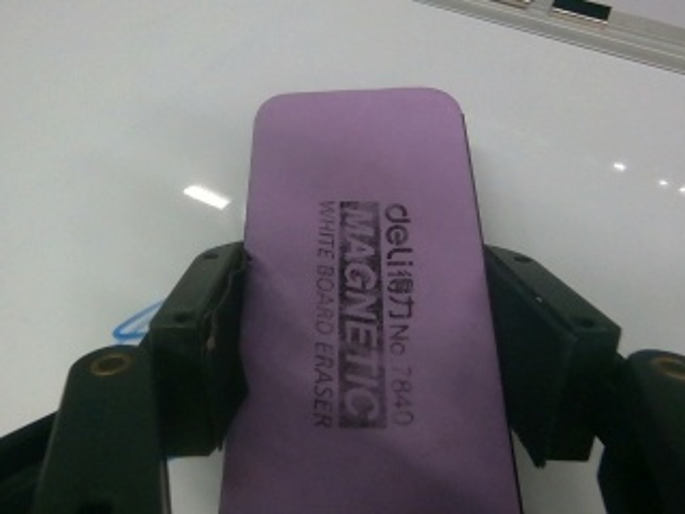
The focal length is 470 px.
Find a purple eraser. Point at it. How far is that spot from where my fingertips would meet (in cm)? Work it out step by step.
Where the fingertips would meet: pixel (350, 283), depth ≈ 11.2 cm
Purple eraser: pixel (369, 433), depth ≈ 7.6 cm
Ahead = object depth - fingertip depth = 7.6 - 11.2 = -3.6 cm
Right of the fingertips ≈ 0.0 cm
Down from the fingertips ≈ 2.2 cm
Total distance = √(ahead² + right² + down²) = √((-3.6)² + 0.0² + 2.2²) = 4.2 cm
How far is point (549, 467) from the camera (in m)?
0.10
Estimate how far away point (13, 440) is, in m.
0.06
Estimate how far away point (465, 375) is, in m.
0.08
